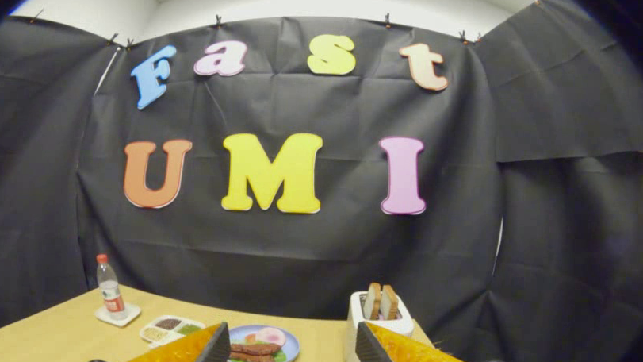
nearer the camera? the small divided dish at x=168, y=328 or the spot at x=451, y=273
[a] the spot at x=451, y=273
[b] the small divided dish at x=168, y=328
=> b
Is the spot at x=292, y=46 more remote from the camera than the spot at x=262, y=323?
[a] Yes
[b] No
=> a
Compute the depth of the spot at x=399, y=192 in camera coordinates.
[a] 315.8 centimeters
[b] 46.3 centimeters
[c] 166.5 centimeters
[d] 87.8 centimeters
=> d
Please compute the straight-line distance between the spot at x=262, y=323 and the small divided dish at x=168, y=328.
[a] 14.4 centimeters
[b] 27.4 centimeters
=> b
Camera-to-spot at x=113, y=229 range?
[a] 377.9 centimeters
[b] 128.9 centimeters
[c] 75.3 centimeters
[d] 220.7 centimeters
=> c
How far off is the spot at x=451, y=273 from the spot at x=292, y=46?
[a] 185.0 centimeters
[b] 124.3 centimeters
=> b
